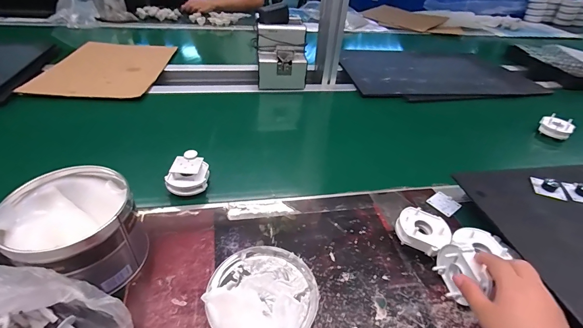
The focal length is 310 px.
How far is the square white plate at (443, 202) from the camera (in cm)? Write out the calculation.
Endpoints: (432, 195), (456, 212)
Actual size ≈ 4.8 cm
Size in the image = √((456 − 432)² + (212 − 195)²) = 29 px
Distance from the camera = focal length × actual size / size in the image = 310 × 4.8 / 29 = 51.3 cm
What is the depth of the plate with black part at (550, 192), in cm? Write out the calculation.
Endpoints: (529, 177), (567, 200)
Actual size ≈ 7.2 cm
Size in the image = √((567 − 529)² + (200 − 177)²) = 44 px
Distance from the camera = focal length × actual size / size in the image = 310 × 7.2 / 44 = 50.7 cm
